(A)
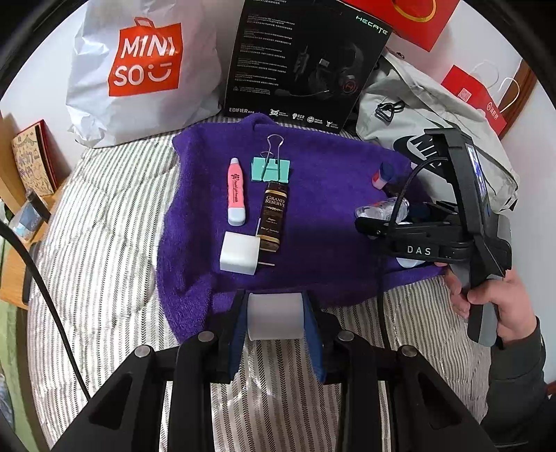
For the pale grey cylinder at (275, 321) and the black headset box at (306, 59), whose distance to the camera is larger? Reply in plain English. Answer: It would be the black headset box.
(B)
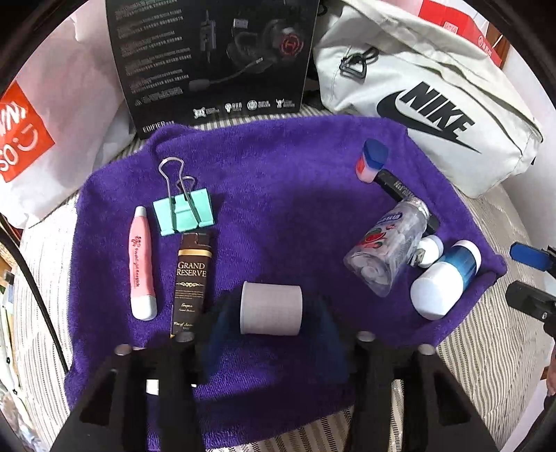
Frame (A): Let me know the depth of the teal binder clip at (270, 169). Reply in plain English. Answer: The camera is 227 mm from the teal binder clip at (270, 169).
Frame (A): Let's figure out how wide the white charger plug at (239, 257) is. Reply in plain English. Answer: Somewhere near 28 mm.
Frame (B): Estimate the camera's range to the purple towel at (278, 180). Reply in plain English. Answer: Looks like 176 mm.
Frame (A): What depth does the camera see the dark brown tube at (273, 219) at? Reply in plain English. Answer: About 199 mm.
